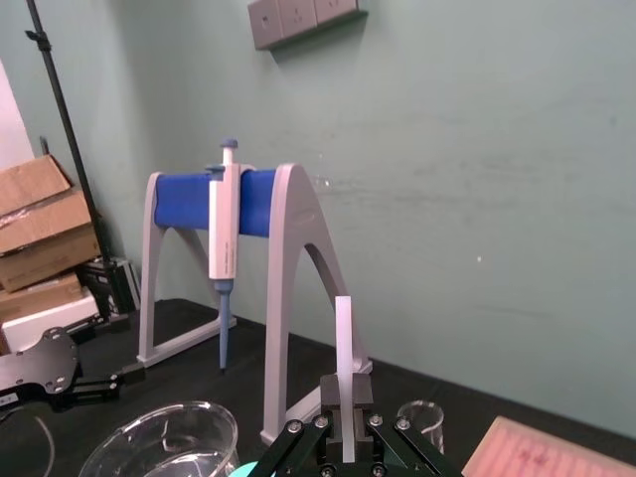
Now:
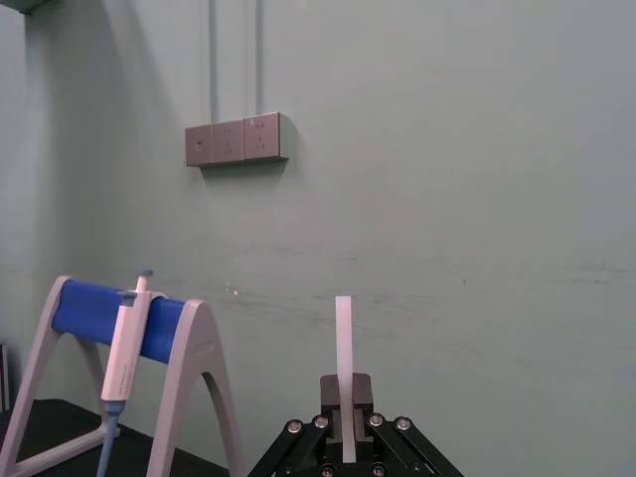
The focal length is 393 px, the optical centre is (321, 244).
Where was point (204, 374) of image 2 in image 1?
[307, 246]
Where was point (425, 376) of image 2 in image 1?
[556, 245]
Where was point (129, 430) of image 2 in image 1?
[243, 320]
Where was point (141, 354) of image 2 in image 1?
[240, 231]
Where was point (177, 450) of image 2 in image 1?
[291, 334]
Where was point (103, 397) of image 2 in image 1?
[211, 276]
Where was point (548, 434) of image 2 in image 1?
out of view
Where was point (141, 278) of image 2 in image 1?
[226, 151]
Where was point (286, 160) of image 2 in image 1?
[366, 15]
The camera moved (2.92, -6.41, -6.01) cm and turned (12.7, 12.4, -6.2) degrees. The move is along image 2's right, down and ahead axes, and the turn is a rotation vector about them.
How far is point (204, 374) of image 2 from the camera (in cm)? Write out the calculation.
Same point in image 1: (307, 246)
Lens distortion: small
Without the rotation = (307, 246) rotated by (-12.7, -12.4, 6.2) degrees = (213, 330)
Shift in y = 330 - 374 = -44 px
Pixels from centre = 330 - 244 = 86 px
Depth = (focal length · move down - pixels from centre · move ahead) / shift = (393 · (-6.41) - 86 · (-6.01)) / (-44) = (-2519.13 - (-516.86)) / (-44) = -2002.27 / (-44) = 45.5 cm
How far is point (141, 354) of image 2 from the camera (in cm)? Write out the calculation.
Same point in image 1: (240, 231)
Lens distortion: small
Without the rotation = (240, 231) rotated by (-12.7, -12.4, 6.2) degrees = (141, 307)
Shift in y = 307 - 354 = -47 px
Pixels from centre = 307 - 244 = 63 px
Depth = (focal length · move down - pixels from centre · move ahead) / shift = (393 · (-6.41) - 63 · (-6.01)) / (-47) = (-2519.13 - (-378.63)) / (-47) = -2140.5 / (-47) = 45.5 cm
